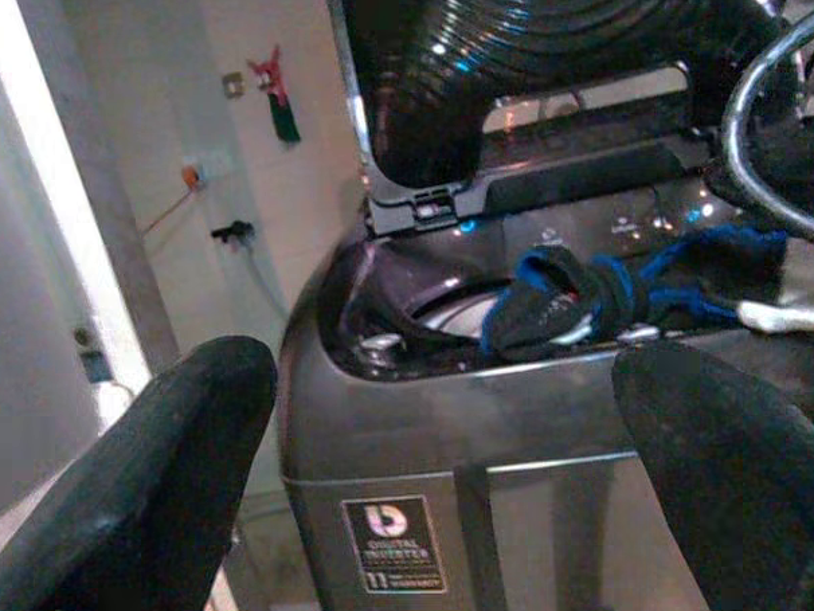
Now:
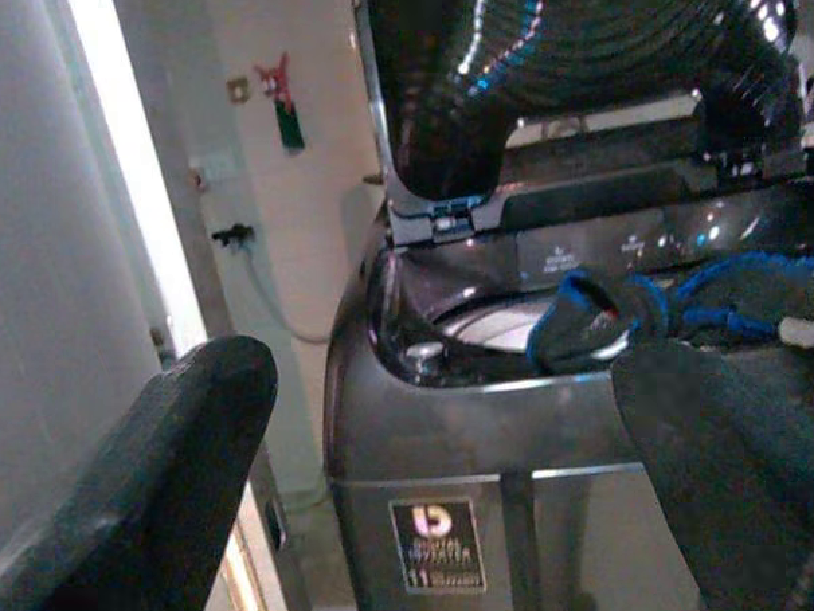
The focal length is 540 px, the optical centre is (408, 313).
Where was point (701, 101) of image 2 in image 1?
[689, 72]
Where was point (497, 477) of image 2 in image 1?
[451, 473]
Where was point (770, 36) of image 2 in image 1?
[759, 0]
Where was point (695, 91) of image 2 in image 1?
[680, 62]
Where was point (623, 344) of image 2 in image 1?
[586, 329]
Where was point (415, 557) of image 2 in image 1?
[372, 558]
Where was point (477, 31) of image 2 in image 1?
[451, 10]
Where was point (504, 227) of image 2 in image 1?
[488, 213]
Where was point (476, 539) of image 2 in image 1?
[432, 537]
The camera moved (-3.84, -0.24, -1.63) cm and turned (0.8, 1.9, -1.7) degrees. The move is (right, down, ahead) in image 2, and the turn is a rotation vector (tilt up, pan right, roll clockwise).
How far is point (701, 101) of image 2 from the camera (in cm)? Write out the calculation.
Match in image 1: (689, 72)
Lens distortion: small
With the camera's turn undone = (689, 72) rotated by (-0.8, -1.9, 1.7) degrees = (672, 93)
Disparity in x = 672 − 701 = -29 px
Pixels from centre = 672 − 408 = 264 px
Depth = (focal length × move right − pixels from centre × move ahead) / disparity = (540 × (-3.84) − 264 × (-1.63)) / (-29) = (-2073.6 − (-430.32)) / (-29) = -1643.28 / (-29) = 56.7 cm
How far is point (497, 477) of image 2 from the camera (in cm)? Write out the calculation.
Match in image 1: (451, 473)
Lens distortion: small
With the camera's turn undone = (451, 473) rotated by (-0.8, -1.9, 1.7) degrees = (428, 482)
Disparity in x = 428 − 497 = -69 px
Pixels from centre = 428 − 408 = 20 px
Depth = (focal length × move right − pixels from centre × move ahead) / disparity = (540 × (-3.84) − 20 × (-1.63)) / (-69) = (-2073.6 − (-32.6)) / (-69) = -2041 / (-69) = 29.6 cm
